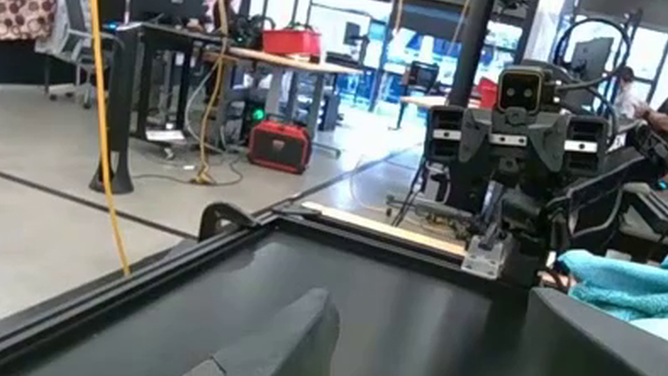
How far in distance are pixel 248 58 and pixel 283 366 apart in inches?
176.30

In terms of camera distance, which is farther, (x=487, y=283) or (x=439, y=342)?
(x=487, y=283)

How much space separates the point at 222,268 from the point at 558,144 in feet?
1.31

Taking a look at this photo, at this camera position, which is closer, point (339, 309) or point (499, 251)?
point (339, 309)

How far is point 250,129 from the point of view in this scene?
5.07 m

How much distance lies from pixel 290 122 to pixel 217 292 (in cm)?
455.9

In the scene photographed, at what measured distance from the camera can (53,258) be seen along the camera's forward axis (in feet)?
8.15

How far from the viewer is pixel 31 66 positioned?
5.53 meters

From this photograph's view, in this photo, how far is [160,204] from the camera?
3440mm

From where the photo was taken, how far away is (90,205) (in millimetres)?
3181

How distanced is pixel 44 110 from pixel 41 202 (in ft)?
8.10

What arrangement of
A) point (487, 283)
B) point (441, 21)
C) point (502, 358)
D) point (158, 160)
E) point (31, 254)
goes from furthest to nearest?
point (441, 21) > point (158, 160) > point (31, 254) > point (487, 283) > point (502, 358)

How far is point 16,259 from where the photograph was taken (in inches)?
94.70

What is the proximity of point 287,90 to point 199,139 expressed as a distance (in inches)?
38.27

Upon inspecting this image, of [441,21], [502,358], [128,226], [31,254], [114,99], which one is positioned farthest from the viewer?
[441,21]

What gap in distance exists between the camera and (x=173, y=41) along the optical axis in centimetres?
424.0

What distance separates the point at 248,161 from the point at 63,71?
244.3cm

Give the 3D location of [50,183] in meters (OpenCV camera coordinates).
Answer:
(-1.667, -0.017, 3.391)

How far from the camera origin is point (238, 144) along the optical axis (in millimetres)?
5046

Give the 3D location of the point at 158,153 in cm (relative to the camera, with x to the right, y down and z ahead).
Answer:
(-139.5, -26.8, 456.9)

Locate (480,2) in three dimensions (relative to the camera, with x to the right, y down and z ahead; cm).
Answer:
(32.6, -40.9, 122.0)

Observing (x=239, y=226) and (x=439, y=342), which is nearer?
(x=439, y=342)

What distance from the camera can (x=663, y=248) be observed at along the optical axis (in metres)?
1.02
